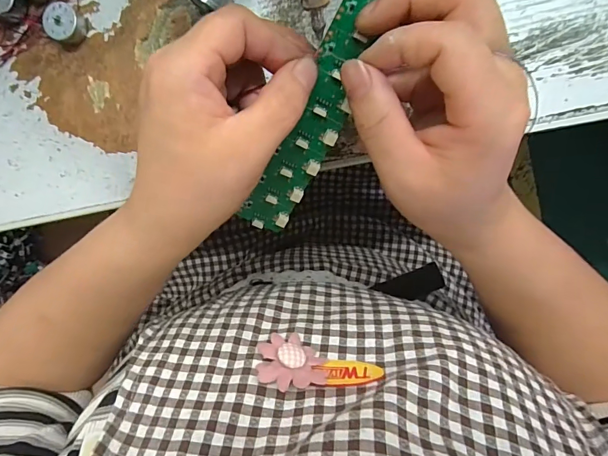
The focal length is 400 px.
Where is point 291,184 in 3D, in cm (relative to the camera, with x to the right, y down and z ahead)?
(-0.8, -2.6, 23.0)

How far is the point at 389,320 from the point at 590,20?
213 mm

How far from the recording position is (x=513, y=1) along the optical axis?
0.803 feet

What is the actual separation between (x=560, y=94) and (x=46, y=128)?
1.096ft

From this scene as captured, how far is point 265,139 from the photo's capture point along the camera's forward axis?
0.565ft

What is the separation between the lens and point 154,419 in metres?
0.18

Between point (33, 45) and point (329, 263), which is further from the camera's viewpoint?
point (329, 263)

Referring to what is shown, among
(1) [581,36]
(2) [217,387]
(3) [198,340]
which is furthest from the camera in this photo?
(1) [581,36]

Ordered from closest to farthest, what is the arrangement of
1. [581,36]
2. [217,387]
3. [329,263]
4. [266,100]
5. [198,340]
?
[266,100], [217,387], [198,340], [581,36], [329,263]

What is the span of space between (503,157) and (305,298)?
142mm

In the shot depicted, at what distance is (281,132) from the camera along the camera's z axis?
176 millimetres

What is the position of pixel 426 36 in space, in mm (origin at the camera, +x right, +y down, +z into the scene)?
(47, -75, 158)

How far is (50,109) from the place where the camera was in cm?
26.1

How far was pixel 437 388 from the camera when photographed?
19.1 centimetres

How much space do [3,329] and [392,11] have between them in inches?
11.28

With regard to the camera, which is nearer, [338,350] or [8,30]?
[338,350]

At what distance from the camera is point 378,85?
0.18m

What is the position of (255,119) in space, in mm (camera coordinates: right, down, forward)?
(-22, -47, 170)

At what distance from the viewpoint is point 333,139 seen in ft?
0.69

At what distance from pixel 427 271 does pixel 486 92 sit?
241 millimetres

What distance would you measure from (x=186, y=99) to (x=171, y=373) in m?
0.14

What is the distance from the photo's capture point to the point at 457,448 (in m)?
0.17

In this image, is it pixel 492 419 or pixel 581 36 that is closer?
pixel 492 419
